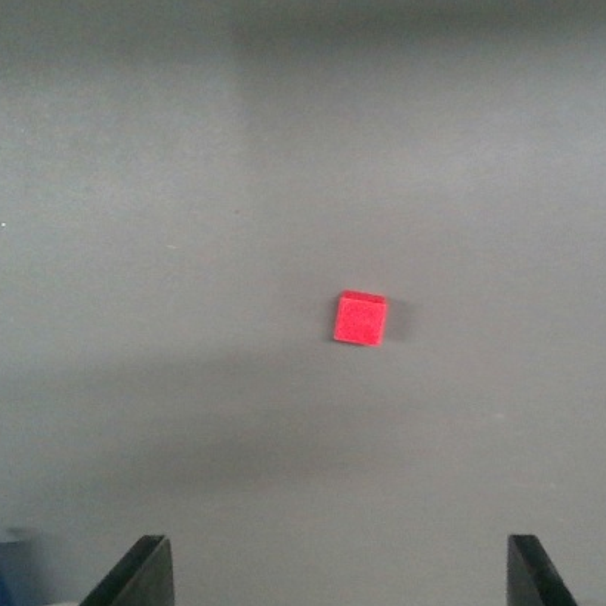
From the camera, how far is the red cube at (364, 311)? 46.5 centimetres
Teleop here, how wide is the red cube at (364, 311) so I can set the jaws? 3.9 centimetres
